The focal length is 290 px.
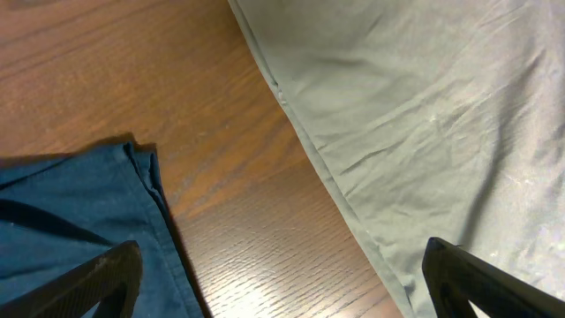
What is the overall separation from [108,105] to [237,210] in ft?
0.517

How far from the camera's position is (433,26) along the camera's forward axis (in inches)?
10.42

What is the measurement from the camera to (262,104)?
272mm

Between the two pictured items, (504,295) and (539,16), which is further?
(539,16)

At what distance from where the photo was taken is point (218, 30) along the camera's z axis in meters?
0.271

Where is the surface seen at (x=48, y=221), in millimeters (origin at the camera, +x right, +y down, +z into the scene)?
(-219, 60, 268)

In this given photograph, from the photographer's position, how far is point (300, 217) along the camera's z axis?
0.900 ft

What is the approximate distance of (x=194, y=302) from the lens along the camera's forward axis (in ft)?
0.888

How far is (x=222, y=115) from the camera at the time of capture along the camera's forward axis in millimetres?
272

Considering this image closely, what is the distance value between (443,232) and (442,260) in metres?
0.224

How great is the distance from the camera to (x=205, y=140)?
272 millimetres

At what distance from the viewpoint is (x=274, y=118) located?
0.895ft

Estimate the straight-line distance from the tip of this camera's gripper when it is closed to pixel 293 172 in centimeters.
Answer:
18.1

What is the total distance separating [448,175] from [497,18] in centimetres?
15.4

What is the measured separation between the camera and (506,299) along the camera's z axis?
6.1 centimetres

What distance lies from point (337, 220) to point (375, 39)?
0.170m

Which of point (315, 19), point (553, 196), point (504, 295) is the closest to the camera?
point (504, 295)

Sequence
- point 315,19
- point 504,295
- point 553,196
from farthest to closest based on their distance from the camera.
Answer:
point 553,196, point 315,19, point 504,295

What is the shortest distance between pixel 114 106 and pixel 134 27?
0.252ft

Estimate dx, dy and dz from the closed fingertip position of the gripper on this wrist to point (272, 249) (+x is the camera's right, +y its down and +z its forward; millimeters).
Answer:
(-7, 53, 179)

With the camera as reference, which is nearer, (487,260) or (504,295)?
(504,295)

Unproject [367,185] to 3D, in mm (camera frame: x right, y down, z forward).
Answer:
(83, 27, 271)

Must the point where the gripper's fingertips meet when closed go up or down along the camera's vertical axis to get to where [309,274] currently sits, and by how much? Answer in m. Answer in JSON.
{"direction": "down", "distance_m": 0.077}

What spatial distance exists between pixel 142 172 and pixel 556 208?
39.9 centimetres

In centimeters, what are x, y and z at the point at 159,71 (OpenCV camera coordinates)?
(-11.4, -8.1, 27.0)

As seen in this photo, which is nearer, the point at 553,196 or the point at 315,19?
the point at 315,19

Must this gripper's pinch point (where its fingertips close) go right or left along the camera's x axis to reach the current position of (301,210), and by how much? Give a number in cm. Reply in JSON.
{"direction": "right", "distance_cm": 2.1}
